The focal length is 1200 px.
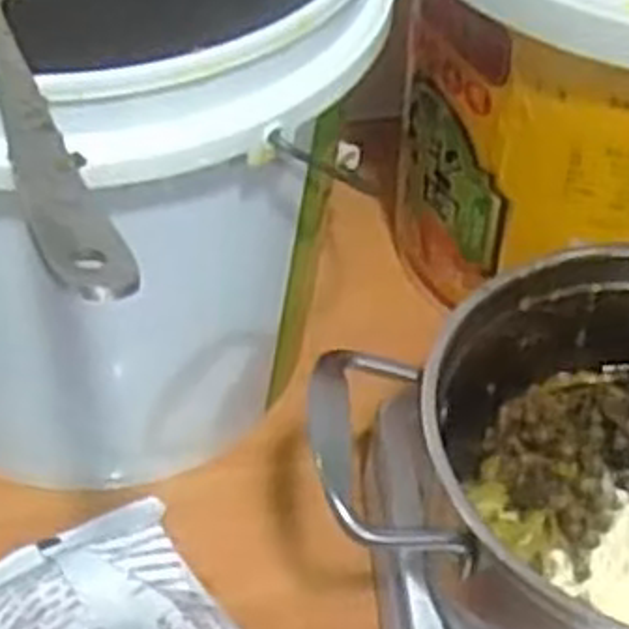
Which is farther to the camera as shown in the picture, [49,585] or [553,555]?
[49,585]

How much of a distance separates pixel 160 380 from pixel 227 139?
0.110m

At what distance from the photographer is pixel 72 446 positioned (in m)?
0.440

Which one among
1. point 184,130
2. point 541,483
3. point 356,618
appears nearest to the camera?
point 184,130

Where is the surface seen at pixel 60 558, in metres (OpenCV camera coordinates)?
(-0.090, 0.087, 0.418)

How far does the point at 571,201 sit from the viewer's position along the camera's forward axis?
1.479ft

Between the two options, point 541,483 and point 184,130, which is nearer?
point 184,130

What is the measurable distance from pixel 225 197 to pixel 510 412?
0.121 m

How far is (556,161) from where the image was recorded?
44.3 centimetres

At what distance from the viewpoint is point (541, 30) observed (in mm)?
409

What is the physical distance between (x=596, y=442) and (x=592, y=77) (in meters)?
0.125

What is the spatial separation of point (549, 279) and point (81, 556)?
18.6cm

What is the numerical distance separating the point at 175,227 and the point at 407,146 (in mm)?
180

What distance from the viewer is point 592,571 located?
0.355 m

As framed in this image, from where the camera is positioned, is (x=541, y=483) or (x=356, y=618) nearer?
(x=541, y=483)

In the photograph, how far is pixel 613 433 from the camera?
1.240 feet

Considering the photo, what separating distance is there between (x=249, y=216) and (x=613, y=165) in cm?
13.6

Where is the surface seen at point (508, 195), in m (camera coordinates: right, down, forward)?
(0.073, -0.045, 0.466)

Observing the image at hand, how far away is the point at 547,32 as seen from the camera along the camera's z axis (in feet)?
1.339

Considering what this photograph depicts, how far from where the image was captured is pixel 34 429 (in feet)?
1.426

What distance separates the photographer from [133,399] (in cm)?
41.9

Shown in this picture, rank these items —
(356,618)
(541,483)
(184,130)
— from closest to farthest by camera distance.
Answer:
(184,130) < (541,483) < (356,618)

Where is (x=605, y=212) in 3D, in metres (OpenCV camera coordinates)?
(0.104, -0.037, 0.449)
